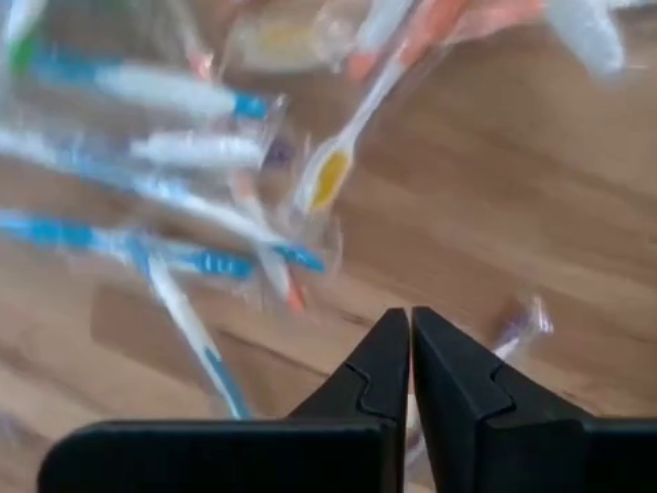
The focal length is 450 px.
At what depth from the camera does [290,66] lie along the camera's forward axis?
0.551 ft

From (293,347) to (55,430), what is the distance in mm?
187

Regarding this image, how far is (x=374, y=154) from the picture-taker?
17.9 cm

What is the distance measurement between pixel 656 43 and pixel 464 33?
6.4 cm

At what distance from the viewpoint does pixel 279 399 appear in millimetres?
235

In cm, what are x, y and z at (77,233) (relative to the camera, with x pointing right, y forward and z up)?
(-12.3, 23.3, 0.6)

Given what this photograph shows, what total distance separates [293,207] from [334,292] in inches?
1.84

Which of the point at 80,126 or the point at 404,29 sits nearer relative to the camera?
the point at 404,29

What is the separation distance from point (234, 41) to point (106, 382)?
208 mm

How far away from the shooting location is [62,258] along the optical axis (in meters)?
0.245

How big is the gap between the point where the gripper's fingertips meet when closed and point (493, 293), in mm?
89

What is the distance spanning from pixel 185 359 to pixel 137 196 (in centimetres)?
9.0

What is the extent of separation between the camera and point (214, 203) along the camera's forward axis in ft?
0.619

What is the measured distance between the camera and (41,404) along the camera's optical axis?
0.294 m

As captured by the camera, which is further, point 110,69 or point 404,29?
point 110,69

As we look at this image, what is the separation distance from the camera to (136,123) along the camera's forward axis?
0.187 m

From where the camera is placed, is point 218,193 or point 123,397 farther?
point 123,397

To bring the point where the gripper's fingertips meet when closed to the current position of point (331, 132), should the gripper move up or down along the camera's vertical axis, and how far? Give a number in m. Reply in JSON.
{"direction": "up", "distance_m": 0.061}

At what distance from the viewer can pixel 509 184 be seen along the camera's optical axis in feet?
0.548

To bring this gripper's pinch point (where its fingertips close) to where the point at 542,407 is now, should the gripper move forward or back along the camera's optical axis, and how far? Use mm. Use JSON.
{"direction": "back", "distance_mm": 50}

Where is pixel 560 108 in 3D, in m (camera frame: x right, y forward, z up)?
(0.084, 0.153, 0.050)

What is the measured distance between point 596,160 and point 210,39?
0.499 ft

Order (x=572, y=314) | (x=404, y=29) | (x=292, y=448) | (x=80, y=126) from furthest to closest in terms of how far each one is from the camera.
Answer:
(x=80, y=126) → (x=572, y=314) → (x=404, y=29) → (x=292, y=448)

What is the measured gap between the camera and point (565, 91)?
0.495 ft

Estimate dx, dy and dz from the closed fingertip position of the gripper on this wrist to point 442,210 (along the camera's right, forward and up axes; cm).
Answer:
(2.5, 7.0, 3.3)

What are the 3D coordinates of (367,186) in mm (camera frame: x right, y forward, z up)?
(17, 184, 25)

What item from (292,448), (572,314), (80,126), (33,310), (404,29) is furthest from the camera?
(33,310)
